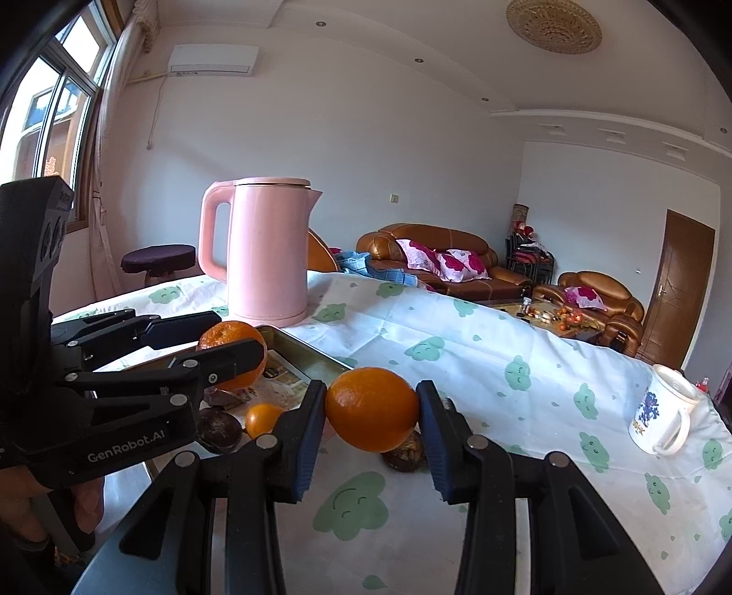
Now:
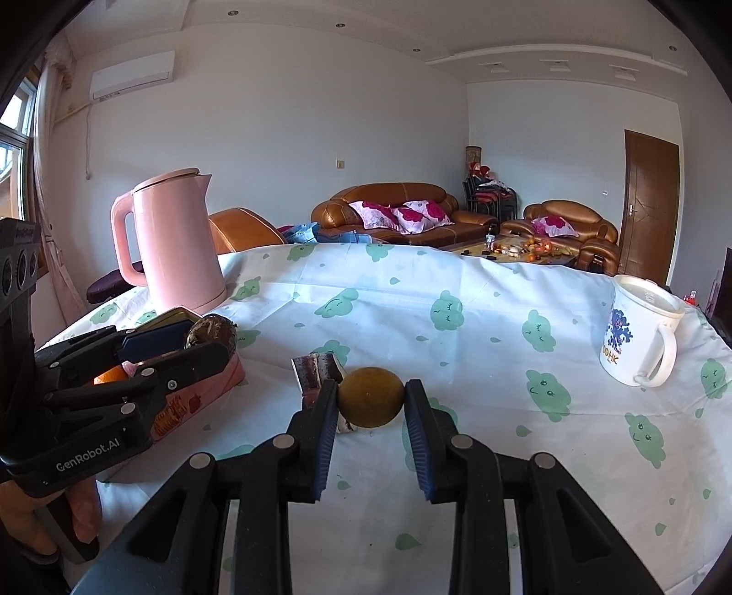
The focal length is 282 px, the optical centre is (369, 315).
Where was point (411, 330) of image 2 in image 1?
[491, 385]
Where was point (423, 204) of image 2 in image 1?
[466, 254]
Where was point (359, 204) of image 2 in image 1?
[406, 242]
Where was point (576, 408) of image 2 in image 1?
[612, 465]
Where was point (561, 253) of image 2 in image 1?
[589, 326]
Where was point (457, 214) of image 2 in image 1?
[495, 270]
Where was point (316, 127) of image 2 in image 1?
[379, 157]
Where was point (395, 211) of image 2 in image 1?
[438, 256]
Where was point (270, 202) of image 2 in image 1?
[320, 220]
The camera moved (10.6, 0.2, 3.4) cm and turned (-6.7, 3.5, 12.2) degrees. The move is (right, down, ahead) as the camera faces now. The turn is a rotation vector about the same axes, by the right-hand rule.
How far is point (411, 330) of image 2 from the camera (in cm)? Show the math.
Same point in image 1: (491, 385)
Lens distortion: too large to triangulate
Depth by eye ≈ 32.4 cm
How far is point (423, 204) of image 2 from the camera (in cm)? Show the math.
Same point in image 1: (466, 254)
Lens distortion: too large to triangulate
Depth by eye ≈ 290.9 cm
